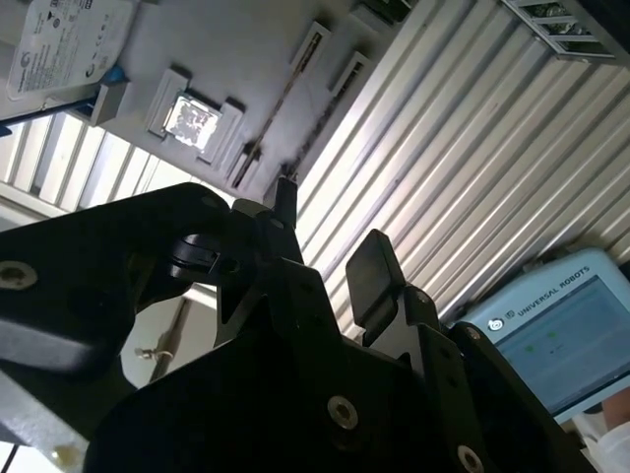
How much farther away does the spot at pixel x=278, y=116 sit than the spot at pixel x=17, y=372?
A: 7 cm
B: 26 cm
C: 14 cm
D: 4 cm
B

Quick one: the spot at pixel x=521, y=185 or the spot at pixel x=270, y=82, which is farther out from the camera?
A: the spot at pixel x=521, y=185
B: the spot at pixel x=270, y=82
A

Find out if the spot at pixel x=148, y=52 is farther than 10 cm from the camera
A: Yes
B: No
A

